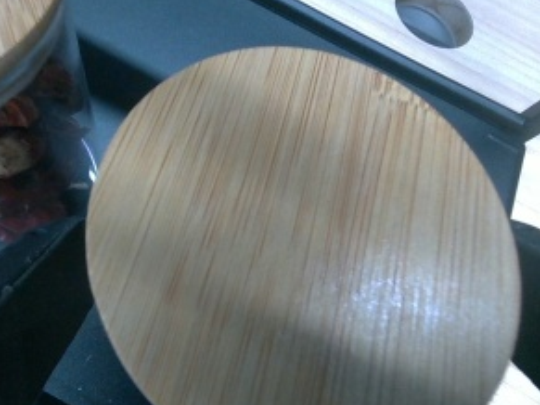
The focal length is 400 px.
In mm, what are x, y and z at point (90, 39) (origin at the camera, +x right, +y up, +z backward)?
(-77, 70, -166)

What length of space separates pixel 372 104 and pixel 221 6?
15.7 centimetres

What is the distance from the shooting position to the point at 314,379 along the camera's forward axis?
0.154 feet

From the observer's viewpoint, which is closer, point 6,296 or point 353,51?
point 6,296

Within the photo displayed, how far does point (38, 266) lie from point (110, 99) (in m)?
0.11

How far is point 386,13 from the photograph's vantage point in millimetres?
241

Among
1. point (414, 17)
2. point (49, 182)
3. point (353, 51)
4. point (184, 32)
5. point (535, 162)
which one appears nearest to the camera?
point (49, 182)

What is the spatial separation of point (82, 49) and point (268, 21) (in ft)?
0.29

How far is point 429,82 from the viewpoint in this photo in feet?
0.66

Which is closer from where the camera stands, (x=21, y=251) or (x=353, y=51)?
(x=21, y=251)

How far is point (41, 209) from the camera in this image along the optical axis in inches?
4.07

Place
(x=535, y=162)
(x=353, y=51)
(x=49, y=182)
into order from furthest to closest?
(x=535, y=162), (x=353, y=51), (x=49, y=182)

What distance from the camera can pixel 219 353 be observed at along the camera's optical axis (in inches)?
1.81

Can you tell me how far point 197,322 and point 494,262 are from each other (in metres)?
0.04

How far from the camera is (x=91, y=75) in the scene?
0.523 ft

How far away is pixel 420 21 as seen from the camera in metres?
0.27

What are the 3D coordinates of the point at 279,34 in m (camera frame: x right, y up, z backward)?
(0.004, 0.081, -0.196)

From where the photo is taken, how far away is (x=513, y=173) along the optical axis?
198 mm

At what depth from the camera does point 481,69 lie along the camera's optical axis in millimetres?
244

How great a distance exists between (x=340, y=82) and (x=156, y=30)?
142 millimetres

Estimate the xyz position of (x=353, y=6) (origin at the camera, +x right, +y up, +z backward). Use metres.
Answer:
(0.048, 0.113, -0.236)

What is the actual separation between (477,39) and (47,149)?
0.838 feet

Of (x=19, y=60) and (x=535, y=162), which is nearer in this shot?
(x=19, y=60)
